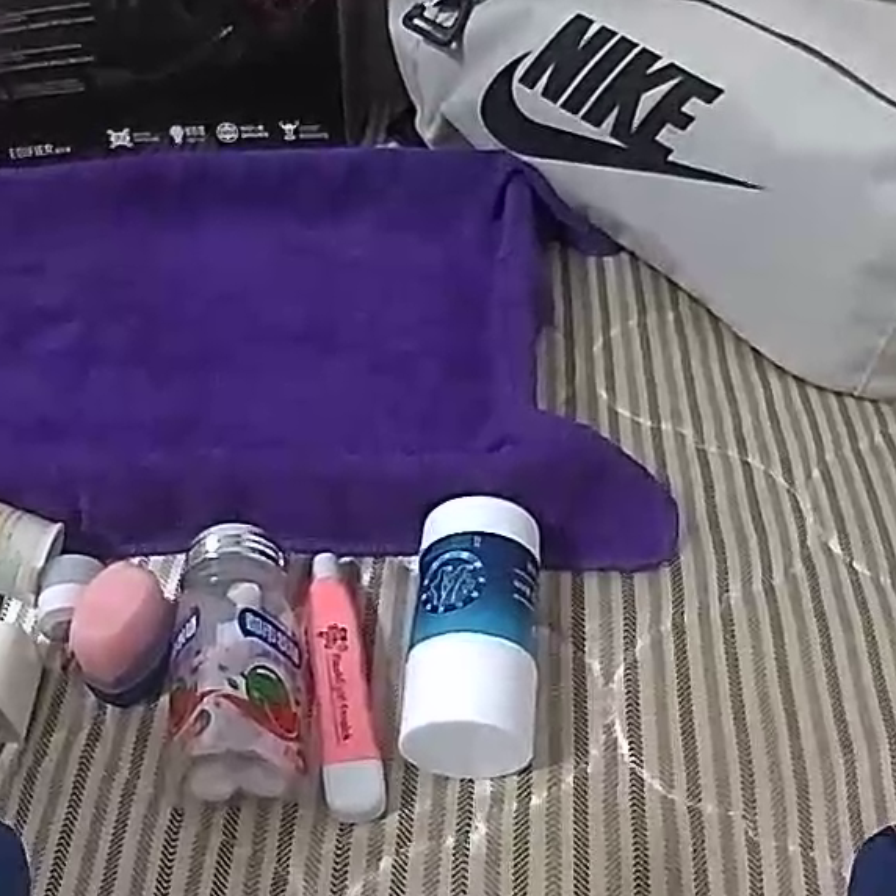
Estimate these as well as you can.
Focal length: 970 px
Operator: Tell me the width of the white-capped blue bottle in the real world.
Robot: 34 millimeters
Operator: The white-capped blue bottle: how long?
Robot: 80 millimeters
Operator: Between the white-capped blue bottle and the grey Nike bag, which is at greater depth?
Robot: the grey Nike bag
